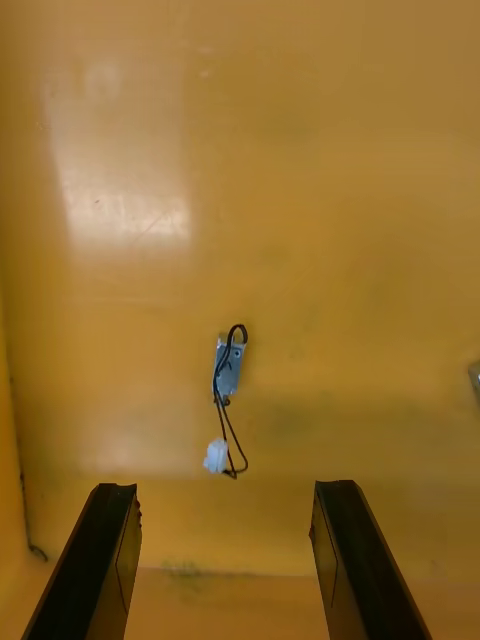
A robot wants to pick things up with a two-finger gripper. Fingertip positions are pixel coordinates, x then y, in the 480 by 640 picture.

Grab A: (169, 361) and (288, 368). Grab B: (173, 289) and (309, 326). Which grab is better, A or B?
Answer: A

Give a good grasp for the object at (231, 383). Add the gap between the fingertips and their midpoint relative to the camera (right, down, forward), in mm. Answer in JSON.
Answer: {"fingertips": [[187, 364], [266, 377]], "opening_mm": 33, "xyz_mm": [-1, 25, 160]}

